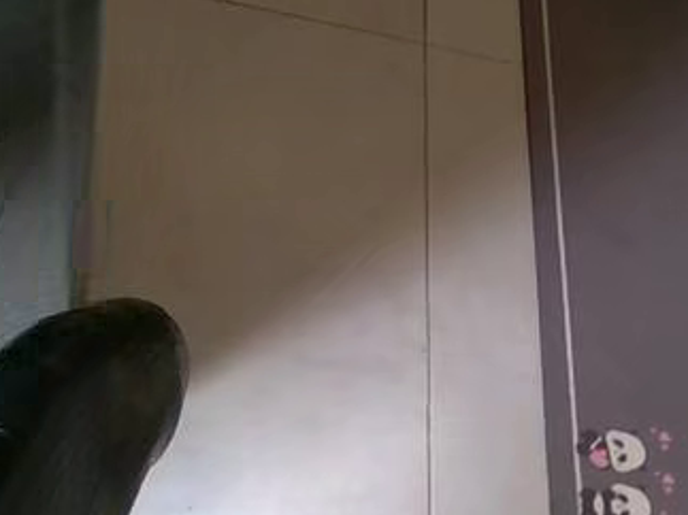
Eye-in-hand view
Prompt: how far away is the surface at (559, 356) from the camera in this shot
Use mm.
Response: About 874 mm.

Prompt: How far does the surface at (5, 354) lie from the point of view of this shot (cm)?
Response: About 7.8 cm from the camera.

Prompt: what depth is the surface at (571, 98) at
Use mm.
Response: The surface at (571, 98) sits about 1006 mm away.

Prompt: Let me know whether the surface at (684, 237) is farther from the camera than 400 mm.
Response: yes

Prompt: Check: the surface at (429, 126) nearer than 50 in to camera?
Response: yes

